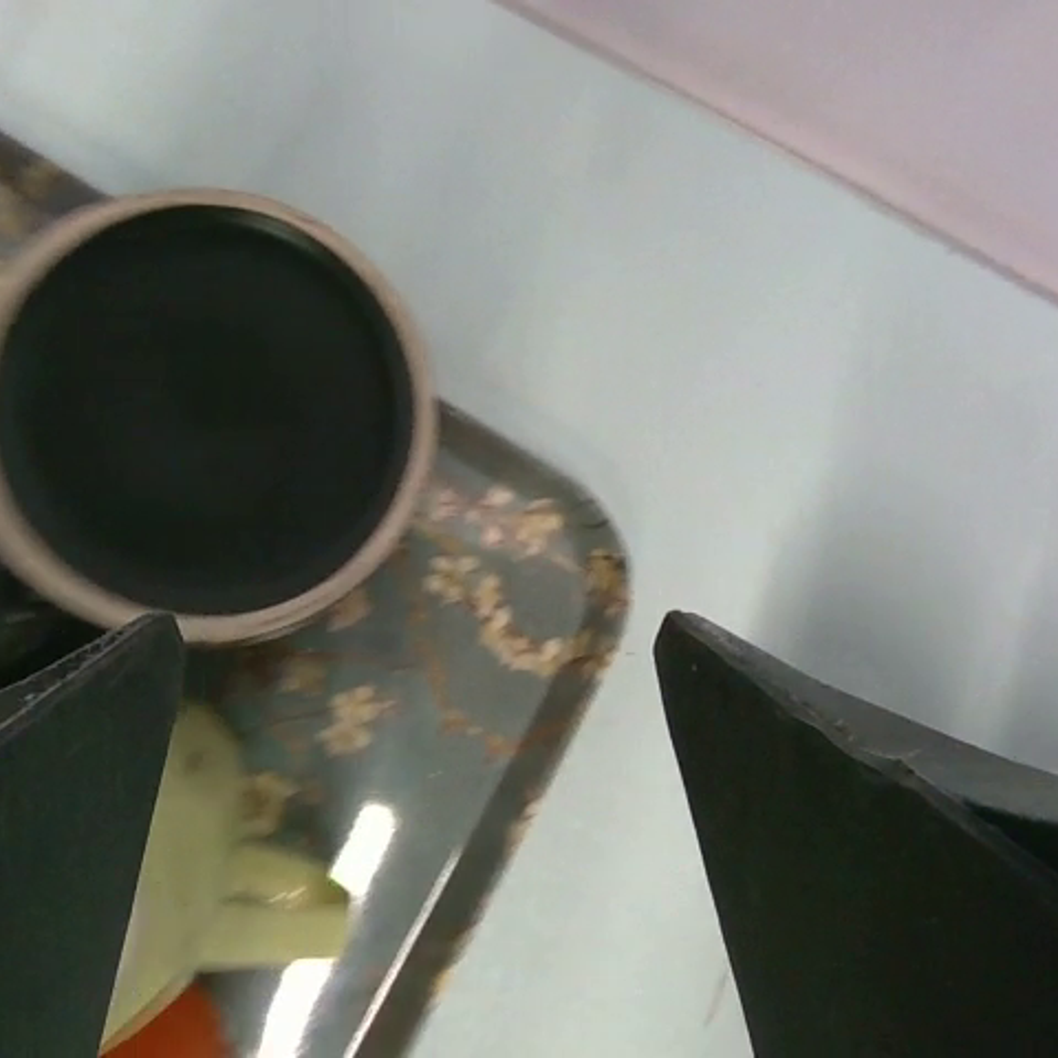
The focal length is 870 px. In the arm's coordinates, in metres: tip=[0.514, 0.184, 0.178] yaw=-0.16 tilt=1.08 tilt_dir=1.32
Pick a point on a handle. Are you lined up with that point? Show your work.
Handle: pixel (5, 633)
Spot straight below the gripper: (356, 664)
Gap right in the picture ≈ -0.089 m
Gap up in the picture ≈ 0.004 m
Picture right, in the arm's axes = (cos(yaw), sin(yaw)) = (cos(-0.16), sin(-0.16)) = (0.987, -0.159)
Picture up, in the arm's axes = (-sin(yaw), cos(yaw)) = (0.159, 0.987)
Move = gap right × picture right + gap up × picture up = -0.089 × (0.987, -0.159) + 0.004 × (0.159, 0.987) = (-0.087, 0.018) m
Goal = tip + move = (0.514, 0.184) + (-0.087, 0.018) = (0.427, 0.202) m
Distance to move = √((-0.087)² + 0.018²) = 0.089 m
Lined up (within 0.02 m)? 0.089 ≥ 0.02, so no
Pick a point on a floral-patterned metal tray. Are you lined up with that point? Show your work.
Floral-patterned metal tray: pixel (406, 726)
Spot straight below the gripper: (356, 664)
Gap right in the picture ≈ 0.018 m
Gap up in the picture ≈ -0.021 m
Picture right, in the arm's axes = (cos(yaw), sin(yaw)) = (cos(-0.16), sin(-0.16)) = (0.987, -0.159)
Picture up, in the arm's axes = (-sin(yaw), cos(yaw)) = (0.159, 0.987)
Move = gap right × picture right + gap up × picture up = 0.018 × (0.987, -0.159) + (-0.021) × (0.159, 0.987) = (0.014, -0.024) m
Goal = tip + move = (0.514, 0.184) + (0.014, -0.024) = (0.528, 0.160) m
Distance to move = √(0.014² + (-0.024)²) = 0.028 m
Lined up (within 0.02 m)? 0.028 ≥ 0.02, so no
